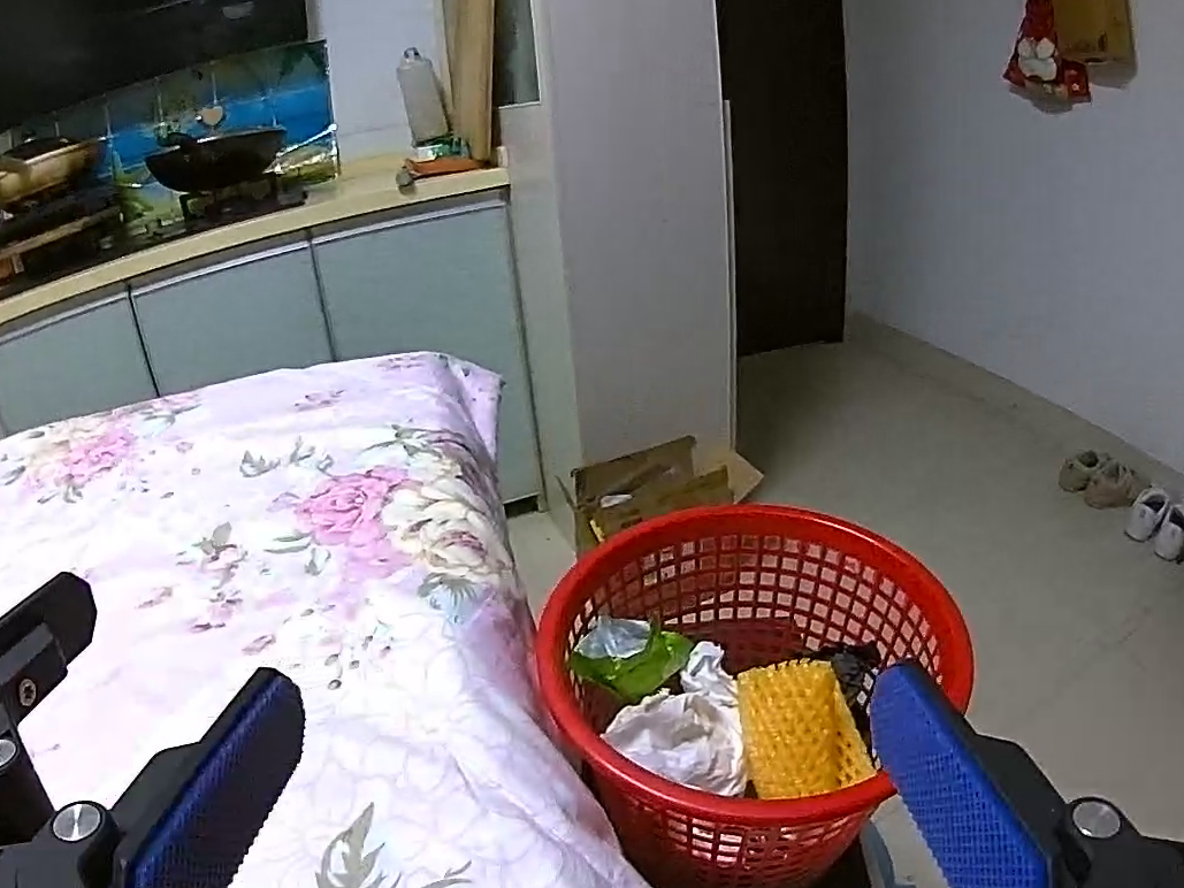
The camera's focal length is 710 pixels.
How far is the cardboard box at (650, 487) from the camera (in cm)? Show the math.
Physical span ≈ 32.7 cm
Edges: (574, 513), (740, 457)
Span in the image = √((740 − 574)² + (513 − 457)²) = 175 px
Depth = focal length × physical span ÷ span in the image = 710 × 32.7 ÷ 175 = 132.7 cm
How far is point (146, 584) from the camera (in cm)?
35.2
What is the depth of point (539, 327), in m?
1.318
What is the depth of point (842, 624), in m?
0.388
